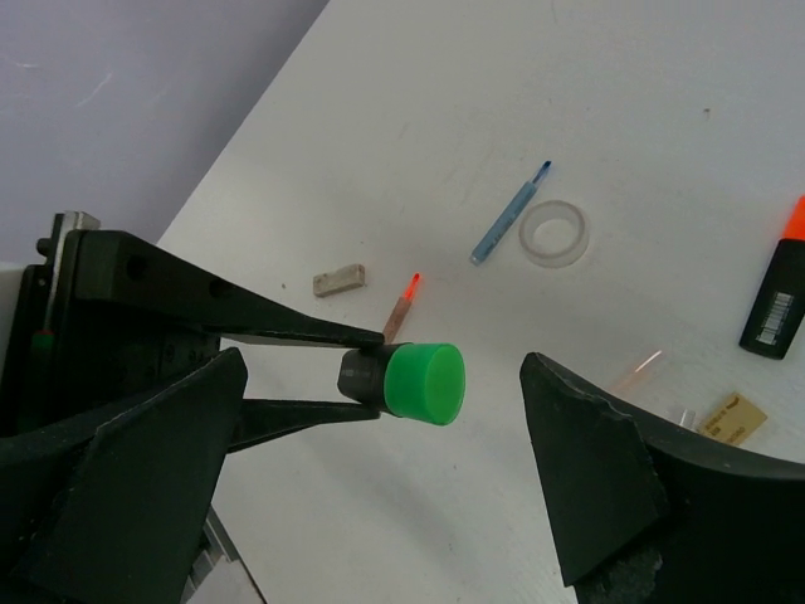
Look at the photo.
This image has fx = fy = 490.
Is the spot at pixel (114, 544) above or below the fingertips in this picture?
Below
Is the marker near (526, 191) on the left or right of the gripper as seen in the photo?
Right
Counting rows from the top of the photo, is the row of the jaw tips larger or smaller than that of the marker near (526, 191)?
Larger
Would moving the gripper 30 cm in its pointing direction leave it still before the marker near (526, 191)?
No
